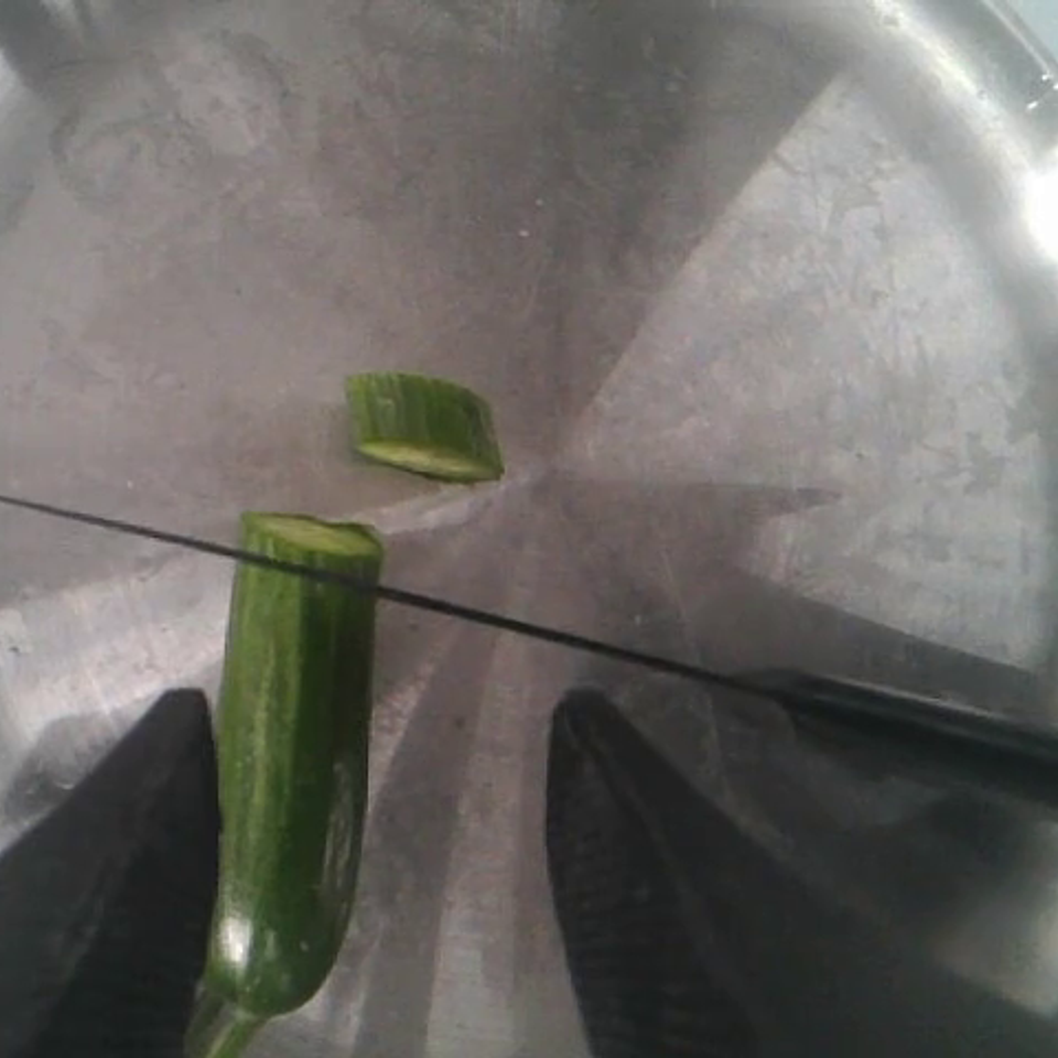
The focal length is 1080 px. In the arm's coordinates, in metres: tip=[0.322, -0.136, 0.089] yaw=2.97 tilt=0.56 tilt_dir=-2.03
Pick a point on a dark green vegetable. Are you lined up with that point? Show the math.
Dark green vegetable: at (292, 772)
Where the gripper would land: (321, 738)
Error right in the picture: about -0.005 m
Error up in the picture: about -0.005 m
Picture right, in the arm's axes = (cos(yaw), sin(yaw)) = (cos(2.97), sin(2.97)) = (-0.985, 0.171)
Picture up, in the arm's axes = (-sin(yaw), cos(yaw)) = (-0.171, -0.985)
Move = error right * picture right + error up * picture up = -0.005 * (-0.985, 0.171) + (-0.005) * (-0.171, -0.985) = (0.006, 0.004) m
Target = tip + move = (0.322, -0.136) + (0.006, 0.004) = (0.328, -0.132) m
Length of the move = sqrt(0.006^2 + 0.004^2) = 0.007 m
Lined up (within 0.02 m)? 0.007 < 0.02, so yes
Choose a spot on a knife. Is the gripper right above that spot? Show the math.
Knife: at (552, 635)
Where the gripper would land: (321, 738)
Error right in the picture: about 0.044 m
Error up in the picture: about 0.017 m
Picture right, in the arm's axes = (cos(yaw), sin(yaw)) = (cos(2.97), sin(2.97)) = (-0.985, 0.171)
Picture up, in the arm's axes = (-sin(yaw), cos(yaw)) = (-0.171, -0.985)
Move = error right * picture right + error up * picture up = 0.044 * (-0.985, 0.171) + 0.017 * (-0.171, -0.985) = (-0.046, -0.009) m
Target = tip + move = (0.322, -0.136) + (-0.046, -0.009) = (0.276, -0.145) m
Length of the move = sqrt((-0.046)^2 + (-0.009)^2) = 0.047 m
Lined up (within 0.02 m)? 0.047 >= 0.02, so no
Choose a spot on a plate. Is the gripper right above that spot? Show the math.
Plate: at (816, 331)
Where the gripper would land: (321, 738)
Error right in the picture: about 0.099 m
Error up in the picture: about 0.077 m
Picture right, in the arm's axes = (cos(yaw), sin(yaw)) = (cos(2.97), sin(2.97)) = (-0.985, 0.171)
Picture up, in the arm's axes = (-sin(yaw), cos(yaw)) = (-0.171, -0.985)
Move = error right * picture right + error up * picture up = 0.099 * (-0.985, 0.171) + 0.077 * (-0.171, -0.985) = (-0.111, -0.059) m
Target = tip + move = (0.322, -0.136) + (-0.111, -0.059) = (0.211, -0.195) m
Length of the move = sqrt((-0.111)^2 + (-0.059)^2) = 0.126 m
Lined up (within 0.02 m)? 0.126 >= 0.02, so no
